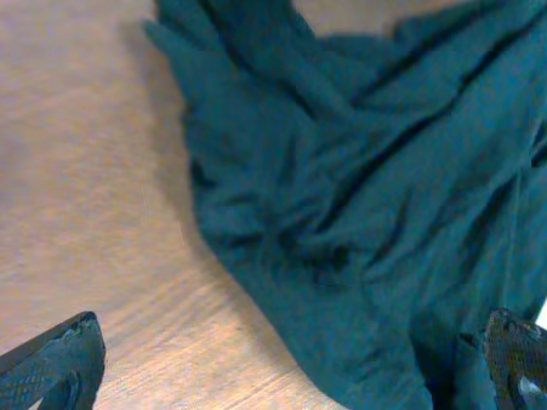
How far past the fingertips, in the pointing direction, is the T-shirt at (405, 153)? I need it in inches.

Roughly 8.9in.

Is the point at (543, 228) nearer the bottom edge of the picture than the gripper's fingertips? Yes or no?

No.

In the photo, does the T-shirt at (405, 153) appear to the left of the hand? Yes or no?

No.

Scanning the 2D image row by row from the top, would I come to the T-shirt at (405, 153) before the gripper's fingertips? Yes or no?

Yes.

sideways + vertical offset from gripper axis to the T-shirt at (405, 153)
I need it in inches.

3.4in to the right, then 1.5in down.

